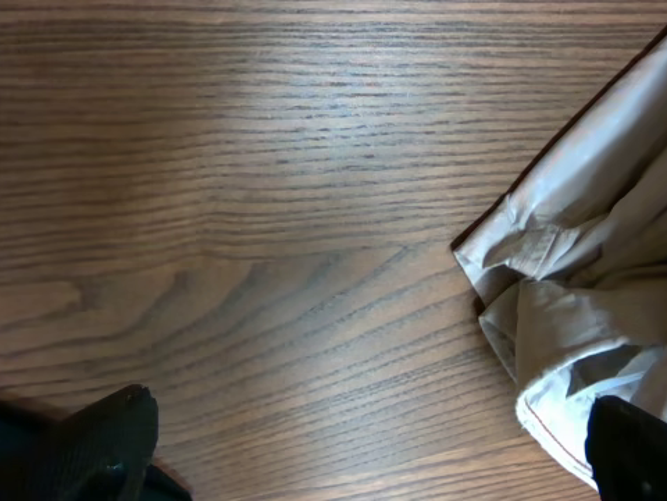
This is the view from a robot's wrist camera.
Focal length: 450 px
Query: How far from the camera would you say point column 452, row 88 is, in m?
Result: Around 0.184 m
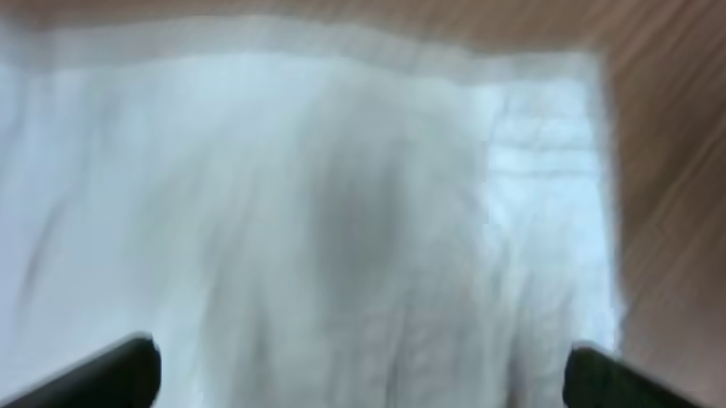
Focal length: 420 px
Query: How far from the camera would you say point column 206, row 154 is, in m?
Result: Around 0.210 m
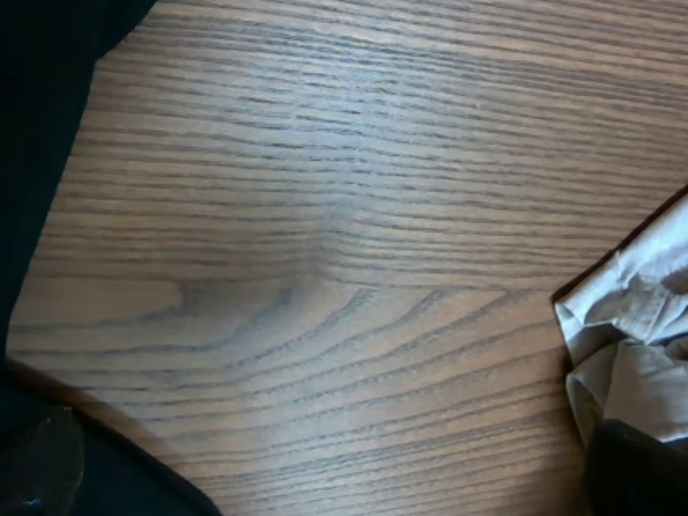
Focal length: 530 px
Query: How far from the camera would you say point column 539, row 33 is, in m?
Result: Around 0.198 m
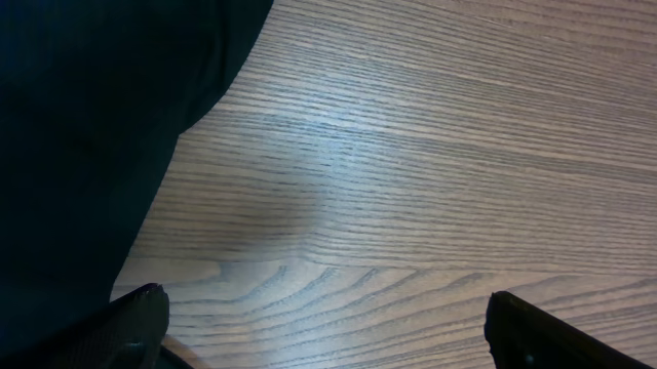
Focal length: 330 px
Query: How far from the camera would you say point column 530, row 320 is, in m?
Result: Around 0.076 m
